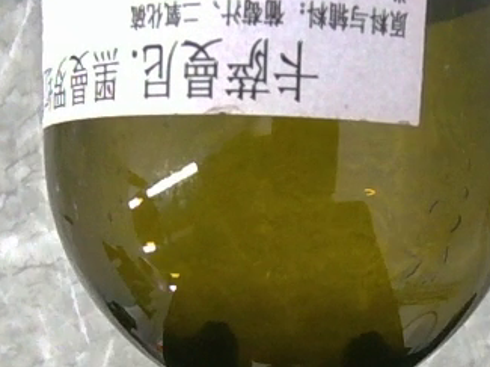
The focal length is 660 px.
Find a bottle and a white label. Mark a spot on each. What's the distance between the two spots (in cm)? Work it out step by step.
Bottle: at (287, 65), depth ≈ 7.7 cm
White label: at (216, 20), depth ≈ 7.7 cm
Gap across the image ≈ 1.0 cm
Depth gap = 7.7 − 7.7 = 0.0 cm
Distance = √(gap across the image² + depth gap²) = √(1.0² + 0.0²) = 1.0 cm
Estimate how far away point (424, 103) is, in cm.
8.3
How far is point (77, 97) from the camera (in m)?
0.08
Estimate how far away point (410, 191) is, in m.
0.08
